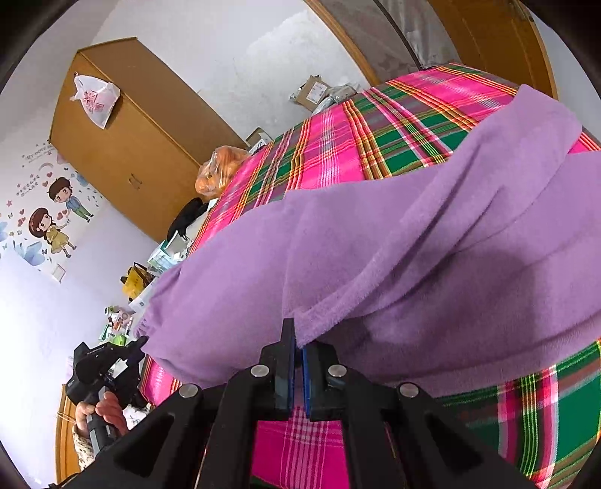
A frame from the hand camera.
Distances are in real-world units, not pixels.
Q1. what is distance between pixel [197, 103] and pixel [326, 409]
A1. approx. 166.5 cm

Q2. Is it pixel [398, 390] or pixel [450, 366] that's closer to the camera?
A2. pixel [398, 390]

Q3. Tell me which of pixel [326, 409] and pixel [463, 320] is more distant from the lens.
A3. pixel [463, 320]

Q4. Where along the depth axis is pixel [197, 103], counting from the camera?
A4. approx. 112.8 cm

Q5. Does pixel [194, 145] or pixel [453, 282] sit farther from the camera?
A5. pixel [194, 145]

